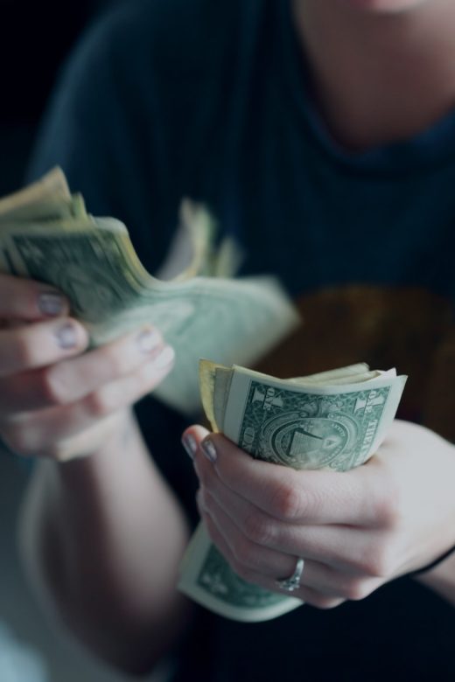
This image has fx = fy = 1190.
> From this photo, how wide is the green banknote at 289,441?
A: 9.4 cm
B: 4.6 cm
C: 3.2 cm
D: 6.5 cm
D
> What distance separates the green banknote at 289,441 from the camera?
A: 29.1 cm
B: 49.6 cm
B
